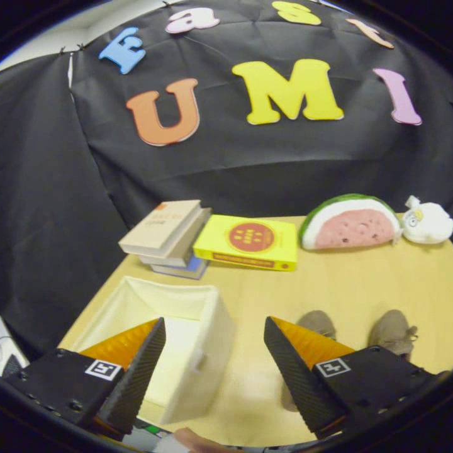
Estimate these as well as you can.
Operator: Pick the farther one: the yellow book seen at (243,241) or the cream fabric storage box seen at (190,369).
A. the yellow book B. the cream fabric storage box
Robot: A. the yellow book
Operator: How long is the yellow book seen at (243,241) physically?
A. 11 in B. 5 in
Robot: A. 11 in
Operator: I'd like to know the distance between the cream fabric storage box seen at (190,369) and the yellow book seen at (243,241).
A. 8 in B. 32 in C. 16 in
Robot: C. 16 in
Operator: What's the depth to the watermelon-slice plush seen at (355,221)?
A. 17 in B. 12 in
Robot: A. 17 in
